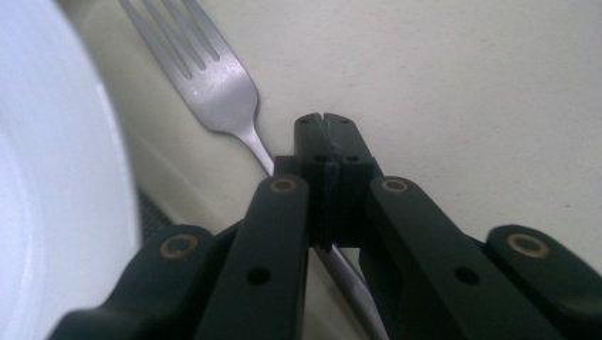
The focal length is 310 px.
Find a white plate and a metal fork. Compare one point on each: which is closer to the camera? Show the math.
White plate: at (50, 186), depth ~ 8.3 cm
Metal fork: at (215, 78), depth ~ 10.6 cm
Comparison: 8.3 < 10.6
Closer to the camera: white plate
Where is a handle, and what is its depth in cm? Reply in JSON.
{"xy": [348, 284], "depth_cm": 10.2}
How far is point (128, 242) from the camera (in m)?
0.077
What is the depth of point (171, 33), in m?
0.107
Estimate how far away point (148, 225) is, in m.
0.099
